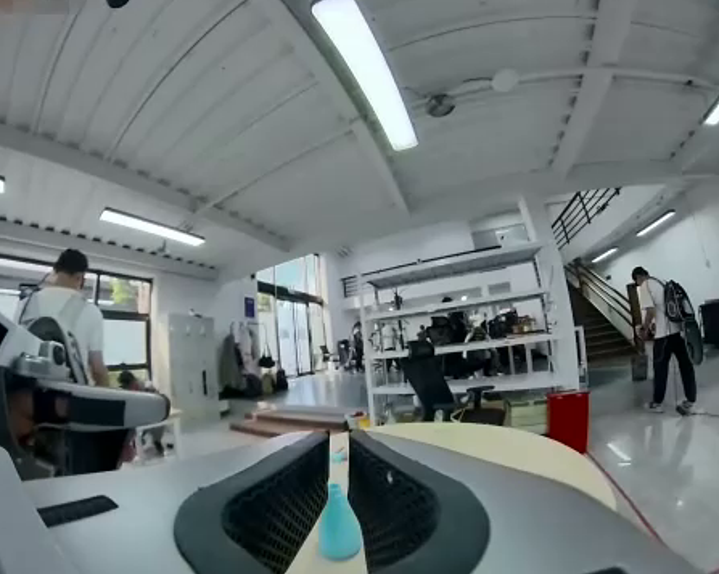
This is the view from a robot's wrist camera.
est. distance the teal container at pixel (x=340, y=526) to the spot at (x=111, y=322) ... 4.4 metres
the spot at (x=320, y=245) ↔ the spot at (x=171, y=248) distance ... 2.4 metres
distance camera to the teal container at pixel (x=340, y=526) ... 0.3 metres
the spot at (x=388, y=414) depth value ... 2.5 metres
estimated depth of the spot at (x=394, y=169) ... 2.5 metres
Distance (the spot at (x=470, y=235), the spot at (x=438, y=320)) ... 5.1 metres
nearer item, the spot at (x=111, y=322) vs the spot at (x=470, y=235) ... the spot at (x=111, y=322)
